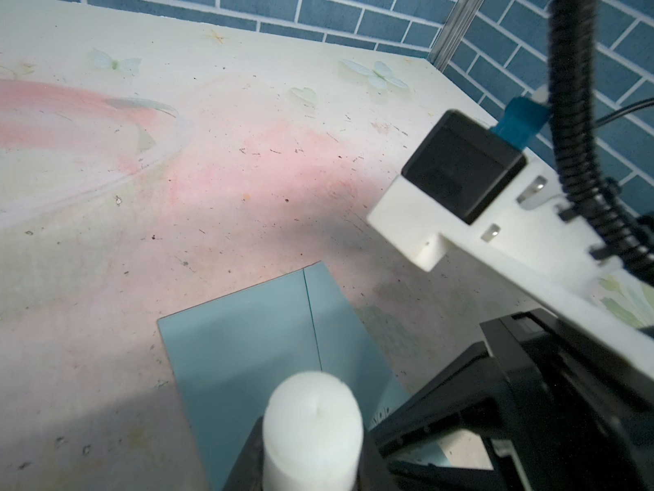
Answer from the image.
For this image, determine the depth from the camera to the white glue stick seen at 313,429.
Approx. 6.4cm.
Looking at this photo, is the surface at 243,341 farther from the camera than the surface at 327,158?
Nope.
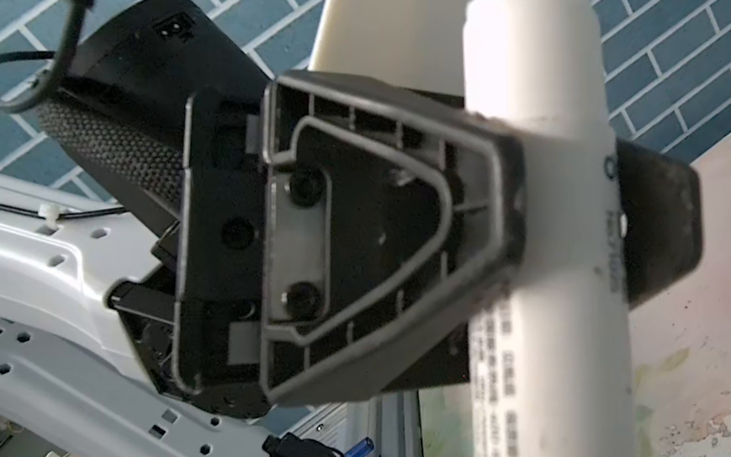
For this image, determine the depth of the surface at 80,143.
Approx. 19.4cm.
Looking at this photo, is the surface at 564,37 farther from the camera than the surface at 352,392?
Nope.
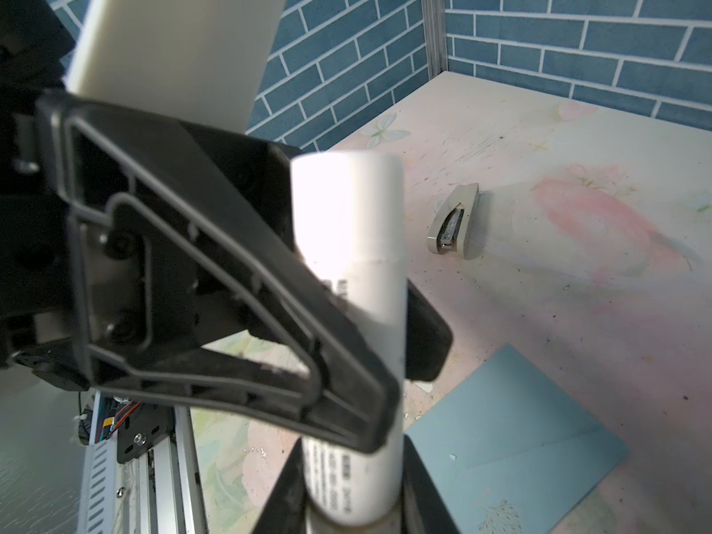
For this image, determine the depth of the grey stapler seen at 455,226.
Approx. 38.5cm.
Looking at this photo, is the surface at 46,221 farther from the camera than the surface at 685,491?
Nope.
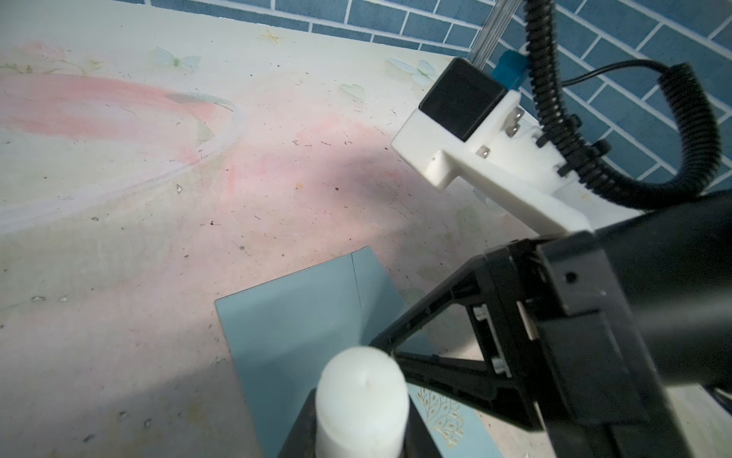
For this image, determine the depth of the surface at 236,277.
Approx. 16.0cm.
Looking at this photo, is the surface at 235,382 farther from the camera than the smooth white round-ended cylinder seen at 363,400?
Yep.
